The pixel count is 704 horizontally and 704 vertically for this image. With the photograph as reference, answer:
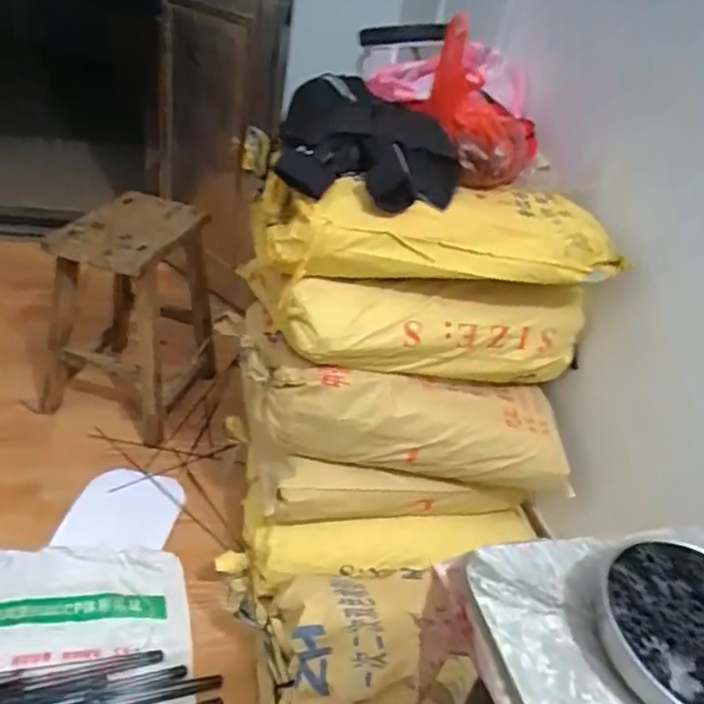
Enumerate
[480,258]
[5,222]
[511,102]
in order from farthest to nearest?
1. [5,222]
2. [511,102]
3. [480,258]

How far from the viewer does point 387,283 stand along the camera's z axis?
3.562ft

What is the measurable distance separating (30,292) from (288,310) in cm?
166.1

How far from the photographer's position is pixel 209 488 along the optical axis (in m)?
1.51

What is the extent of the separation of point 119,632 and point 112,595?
0.08 metres

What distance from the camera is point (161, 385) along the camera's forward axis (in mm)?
1841

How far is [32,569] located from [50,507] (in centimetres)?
17.5

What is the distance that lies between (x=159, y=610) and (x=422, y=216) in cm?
90.1

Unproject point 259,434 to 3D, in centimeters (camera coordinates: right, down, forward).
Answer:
(-18.1, 16.2, 120.3)

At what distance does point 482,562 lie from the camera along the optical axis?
1.441 ft

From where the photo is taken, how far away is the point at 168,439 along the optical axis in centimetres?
163.8

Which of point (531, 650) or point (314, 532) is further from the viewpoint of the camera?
point (314, 532)

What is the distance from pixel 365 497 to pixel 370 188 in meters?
0.58

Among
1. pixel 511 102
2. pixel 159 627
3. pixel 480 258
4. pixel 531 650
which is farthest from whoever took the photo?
pixel 511 102

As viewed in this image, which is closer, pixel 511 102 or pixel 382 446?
pixel 382 446

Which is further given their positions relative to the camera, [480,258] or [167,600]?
[167,600]

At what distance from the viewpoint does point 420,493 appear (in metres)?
1.26

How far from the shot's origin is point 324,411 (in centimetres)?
111.6

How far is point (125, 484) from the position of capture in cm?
150.3

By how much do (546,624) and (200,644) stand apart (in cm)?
96.8

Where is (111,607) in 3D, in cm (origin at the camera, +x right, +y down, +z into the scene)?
(-46.8, 49.6, 119.4)

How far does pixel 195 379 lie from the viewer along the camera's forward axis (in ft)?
6.28

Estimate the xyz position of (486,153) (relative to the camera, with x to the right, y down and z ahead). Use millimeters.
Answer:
(246, -365, 1129)
